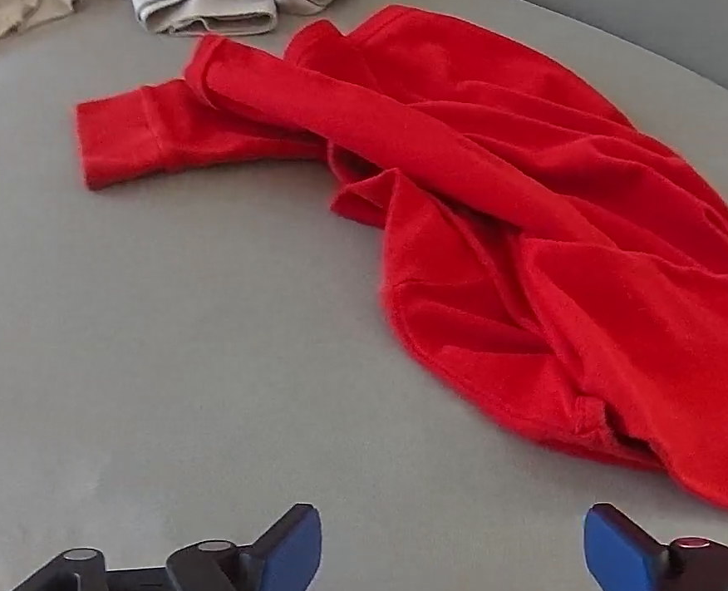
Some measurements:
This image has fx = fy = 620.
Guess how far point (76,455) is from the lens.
about 21.6 cm
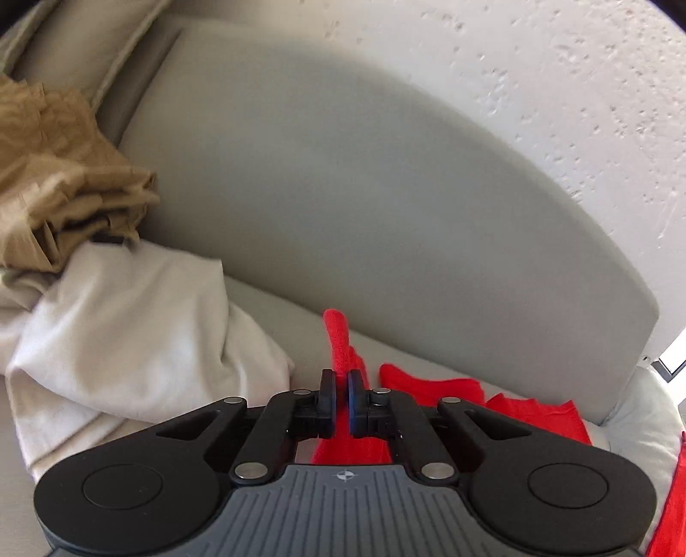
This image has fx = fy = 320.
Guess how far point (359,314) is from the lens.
about 34.9 cm
